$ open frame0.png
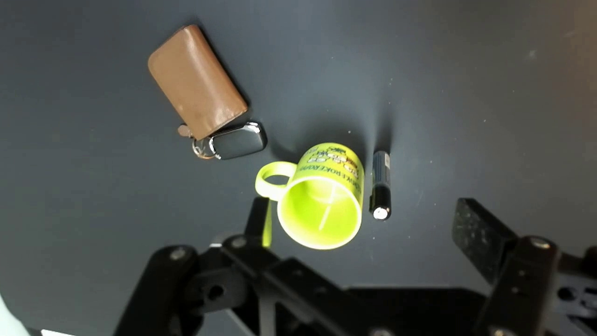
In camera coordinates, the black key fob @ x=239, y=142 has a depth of 0.425 metres.
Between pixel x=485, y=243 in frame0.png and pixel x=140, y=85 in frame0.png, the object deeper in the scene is pixel x=140, y=85 in frame0.png.
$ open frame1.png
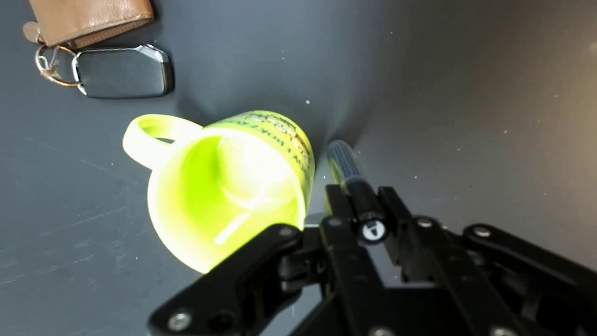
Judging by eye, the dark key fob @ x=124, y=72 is 0.251 metres from the camera.
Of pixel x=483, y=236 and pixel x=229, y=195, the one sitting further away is pixel x=229, y=195.
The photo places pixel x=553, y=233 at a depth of 0.267 metres.
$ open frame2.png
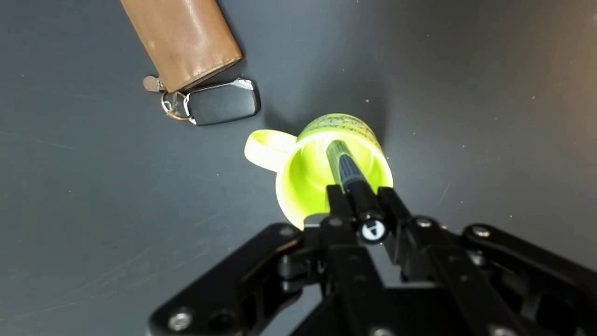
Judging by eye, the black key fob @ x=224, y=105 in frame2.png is 0.329 metres from the camera.
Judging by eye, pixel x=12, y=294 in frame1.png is 0.340 metres from the camera.
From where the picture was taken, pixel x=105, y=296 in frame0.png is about 0.636 metres away.
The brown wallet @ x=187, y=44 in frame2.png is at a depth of 0.303 metres.
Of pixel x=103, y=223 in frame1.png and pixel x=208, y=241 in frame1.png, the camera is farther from pixel x=103, y=223 in frame1.png.
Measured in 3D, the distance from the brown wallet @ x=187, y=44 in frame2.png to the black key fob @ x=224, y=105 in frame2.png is 0.061 metres.
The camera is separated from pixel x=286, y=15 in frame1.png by 0.240 metres.
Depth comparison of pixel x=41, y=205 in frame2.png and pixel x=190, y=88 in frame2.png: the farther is pixel x=41, y=205 in frame2.png.
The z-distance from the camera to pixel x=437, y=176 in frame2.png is 0.338 metres.
